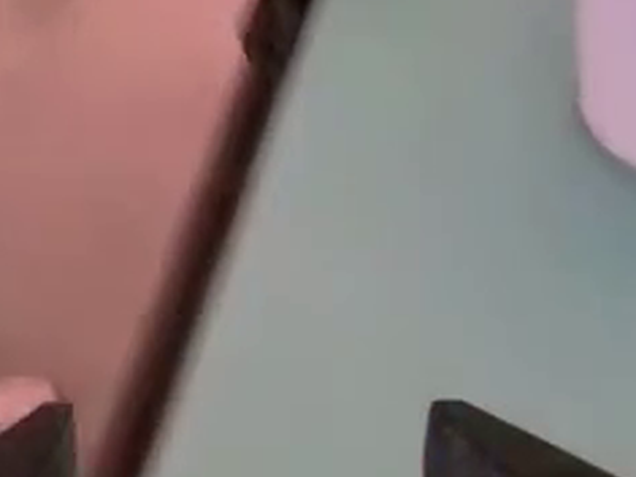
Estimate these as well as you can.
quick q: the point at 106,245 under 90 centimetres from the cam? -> no
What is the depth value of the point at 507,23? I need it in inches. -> 9
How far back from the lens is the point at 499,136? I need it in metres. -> 0.22
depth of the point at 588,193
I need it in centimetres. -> 21
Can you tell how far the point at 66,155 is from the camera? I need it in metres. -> 1.22
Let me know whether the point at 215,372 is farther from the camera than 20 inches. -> no
